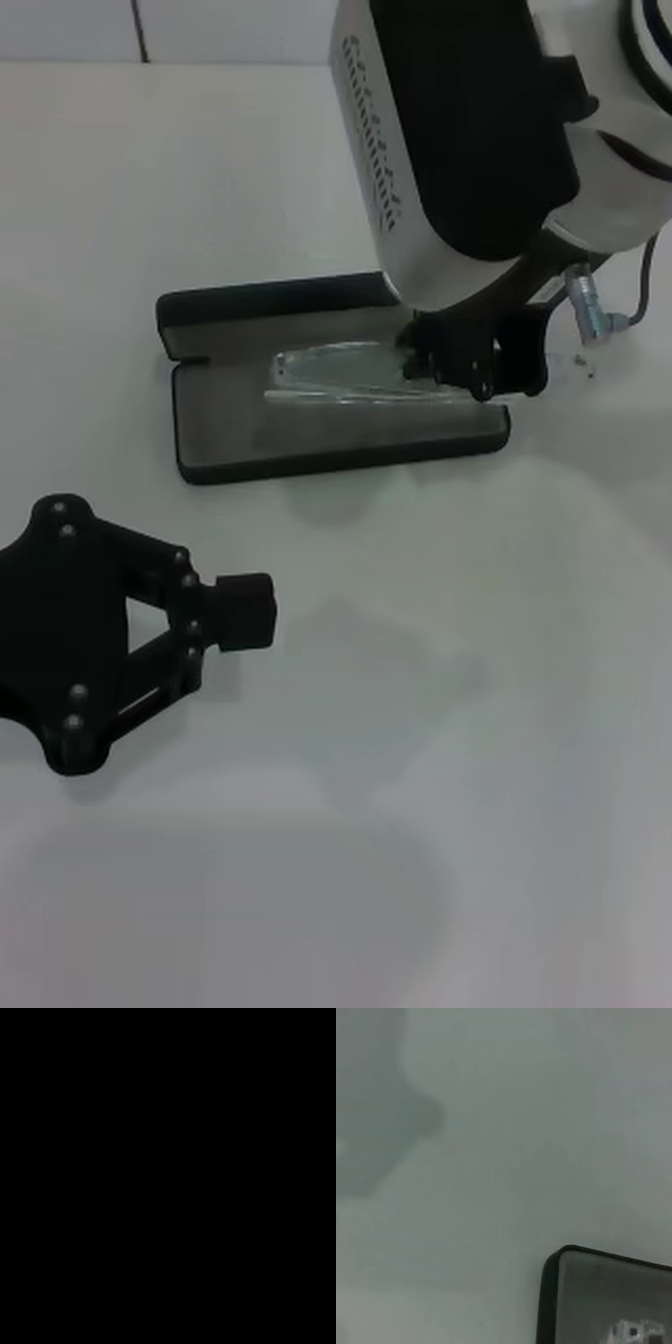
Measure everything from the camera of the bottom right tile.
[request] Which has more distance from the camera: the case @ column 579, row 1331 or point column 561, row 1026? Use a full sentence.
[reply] Between point column 561, row 1026 and the case @ column 579, row 1331, the more distant from the lens is point column 561, row 1026.
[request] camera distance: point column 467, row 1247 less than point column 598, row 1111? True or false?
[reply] true
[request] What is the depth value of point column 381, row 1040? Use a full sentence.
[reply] From the lens, point column 381, row 1040 is about 301 mm away.
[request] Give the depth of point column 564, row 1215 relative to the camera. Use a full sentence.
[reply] In this image, the depth of point column 564, row 1215 is roughly 301 mm.
